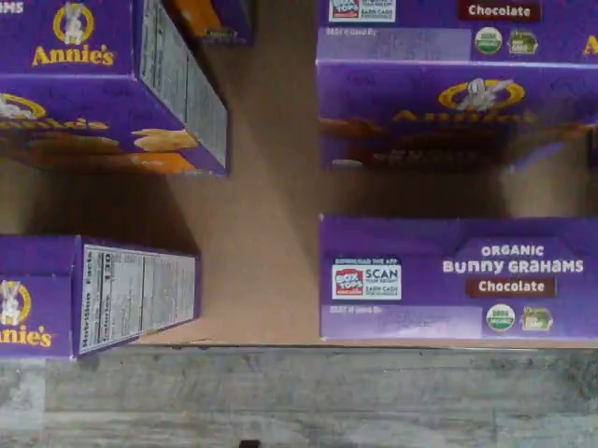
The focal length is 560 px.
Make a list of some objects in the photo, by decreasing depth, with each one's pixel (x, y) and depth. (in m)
- purple snack box: [420, 84]; 0.227 m
- purple snack box: [89, 85]; 0.222 m
- purple snack box: [65, 297]; 0.208 m
- purple snack box: [449, 281]; 0.199 m

